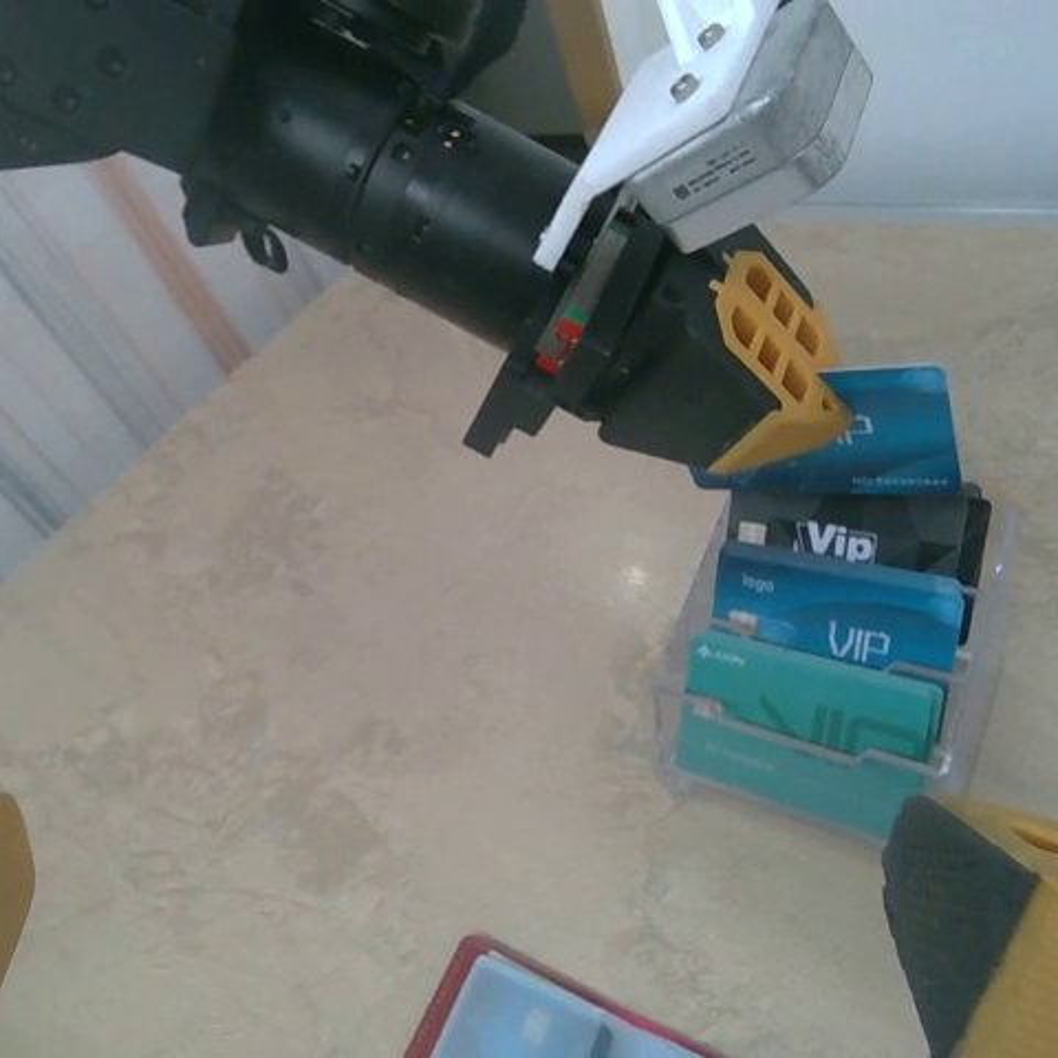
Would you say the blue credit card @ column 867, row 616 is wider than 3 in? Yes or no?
no

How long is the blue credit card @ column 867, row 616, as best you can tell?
roughly 3 in

